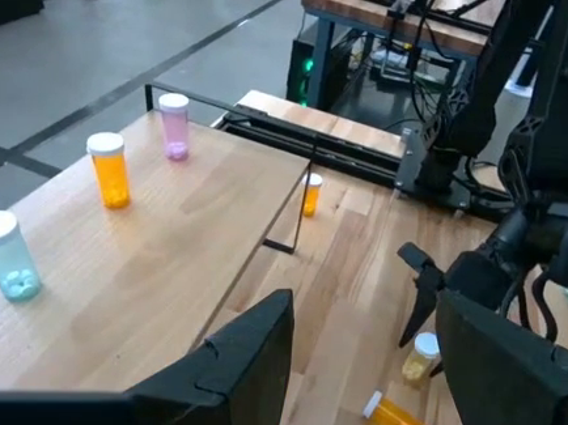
How far in the gripper's pointing direction does the yellow bottle at 393,419 lie beyond the fingertips? Reply in plain English.
=> About 23.4 centimetres along the axis.
How far laterally do the gripper fingers have to travel to be aligned with the white cap at 105,143? Reply in plain English.
=> That's 19.1 centimetres to the left.
hmm, the yellow bottle at 393,419... left of my hand or right? Reply in plain English.
=> Looks like right.
Would the hand remain short of the white cap at 105,143 following a 10 centimetres forward move along its axis? Yes or no?
=> yes
